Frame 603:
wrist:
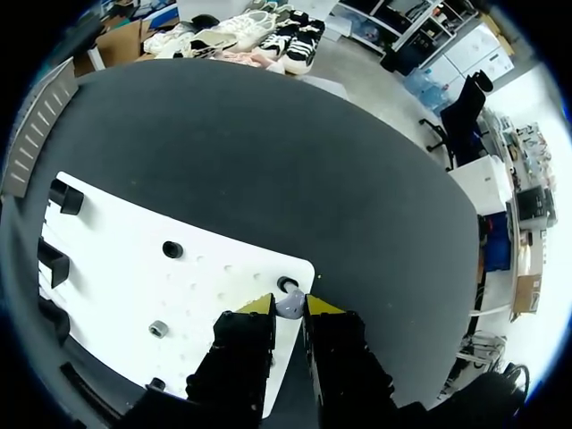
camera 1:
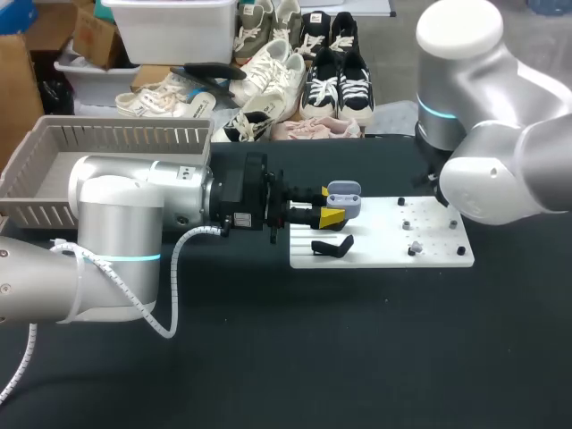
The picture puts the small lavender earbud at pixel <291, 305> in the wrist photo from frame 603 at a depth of nine centimetres.
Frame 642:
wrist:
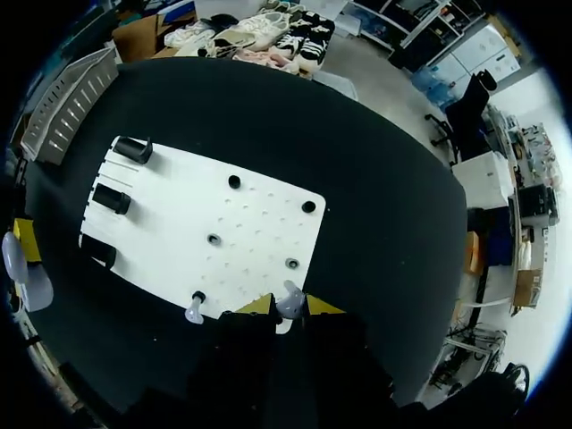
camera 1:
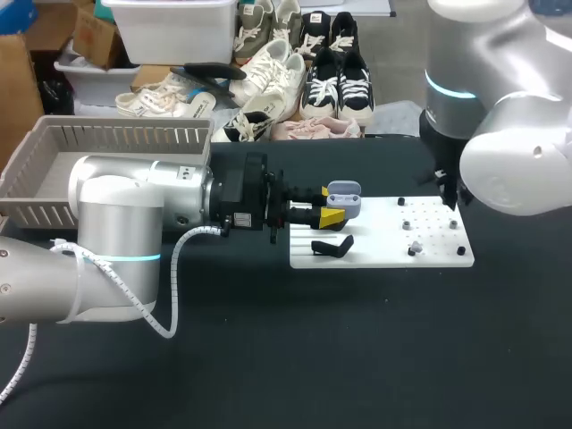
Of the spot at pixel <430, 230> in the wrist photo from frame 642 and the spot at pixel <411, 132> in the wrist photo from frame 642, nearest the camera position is the spot at pixel <430, 230> in the wrist photo from frame 642.
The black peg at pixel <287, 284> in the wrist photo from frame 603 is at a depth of eleven centimetres.
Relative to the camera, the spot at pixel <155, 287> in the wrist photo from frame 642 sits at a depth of fifteen centimetres.
